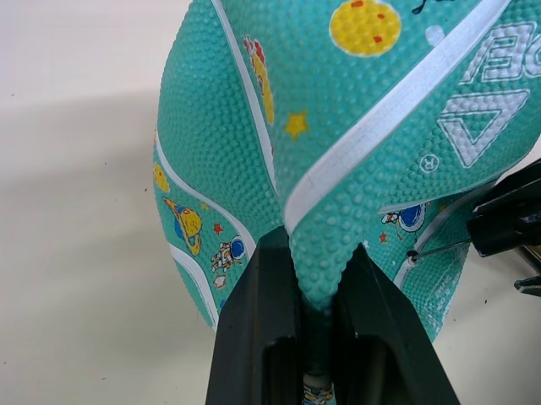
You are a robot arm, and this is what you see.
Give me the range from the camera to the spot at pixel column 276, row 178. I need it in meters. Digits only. 0.067
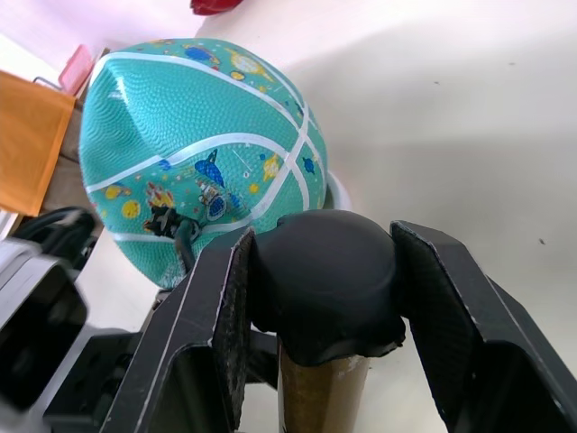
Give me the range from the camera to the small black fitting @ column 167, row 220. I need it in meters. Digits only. 0.211
